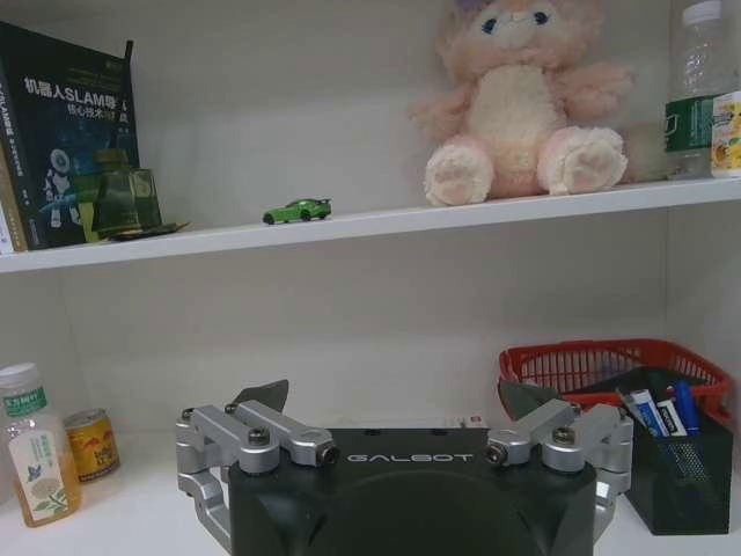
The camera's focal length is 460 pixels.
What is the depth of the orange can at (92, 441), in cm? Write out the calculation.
Actual size ≈ 9.9 cm
Edges: (84, 412), (102, 476)
Size in pixels = √((102 - 84)² + (476 - 412)²) = 66 px
Distance from the camera = focal length × actual size / size in pixels = 460 × 9.9 / 66 = 69.0 cm
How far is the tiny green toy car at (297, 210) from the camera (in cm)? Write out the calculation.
Actual size ≈ 7.7 cm
Edges: (264, 214), (330, 207)
Size in pixels = √((330 - 264)² + (214 - 207)²) = 66 px
Distance from the camera = focal length × actual size / size in pixels = 460 × 7.7 / 66 = 53.7 cm
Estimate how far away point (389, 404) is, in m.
0.744
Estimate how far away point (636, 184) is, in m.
0.513
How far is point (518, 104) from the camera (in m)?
0.511
